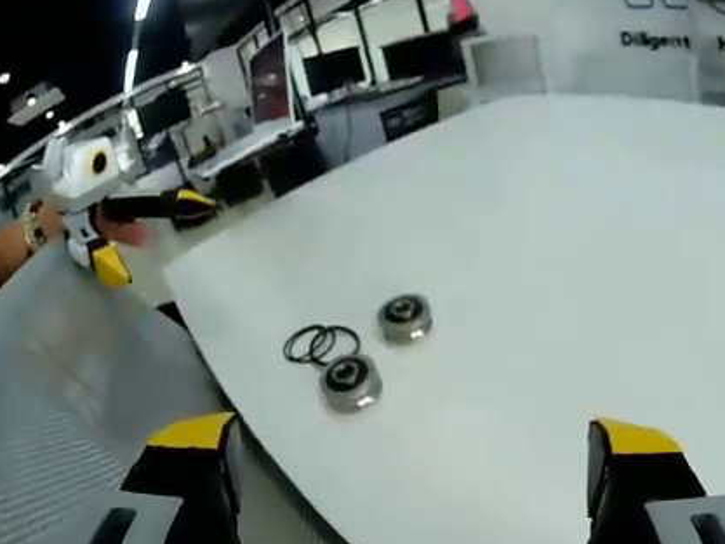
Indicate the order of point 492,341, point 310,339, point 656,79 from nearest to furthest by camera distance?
point 492,341, point 310,339, point 656,79

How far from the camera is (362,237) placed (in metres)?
0.463

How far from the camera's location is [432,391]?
23.6 cm

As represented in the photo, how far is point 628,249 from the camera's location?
28.0 cm

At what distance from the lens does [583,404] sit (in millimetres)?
183

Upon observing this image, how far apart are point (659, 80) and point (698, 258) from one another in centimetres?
108.5

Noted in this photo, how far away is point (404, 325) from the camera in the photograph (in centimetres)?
27.4

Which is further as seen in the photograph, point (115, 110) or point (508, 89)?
point (115, 110)

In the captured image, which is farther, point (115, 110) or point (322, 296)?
point (115, 110)

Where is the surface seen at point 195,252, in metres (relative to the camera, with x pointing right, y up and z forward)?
(-0.303, 0.029, 0.618)

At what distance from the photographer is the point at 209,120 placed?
418.6 centimetres

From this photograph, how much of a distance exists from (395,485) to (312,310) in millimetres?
205

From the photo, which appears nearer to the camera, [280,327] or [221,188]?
[280,327]

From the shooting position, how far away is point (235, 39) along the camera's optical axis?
14.407 feet

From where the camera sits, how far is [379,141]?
2.233 m

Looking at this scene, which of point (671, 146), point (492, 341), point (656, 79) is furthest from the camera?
point (656, 79)

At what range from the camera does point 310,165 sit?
9.213ft

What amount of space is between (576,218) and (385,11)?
3.883m

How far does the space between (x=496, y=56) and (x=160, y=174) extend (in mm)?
3172

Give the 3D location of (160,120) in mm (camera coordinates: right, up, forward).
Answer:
(-1951, 1350, 2883)

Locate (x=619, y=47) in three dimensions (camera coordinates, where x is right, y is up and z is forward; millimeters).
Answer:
(1672, 1490, 1658)

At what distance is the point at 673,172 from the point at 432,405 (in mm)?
467

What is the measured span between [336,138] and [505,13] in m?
1.489
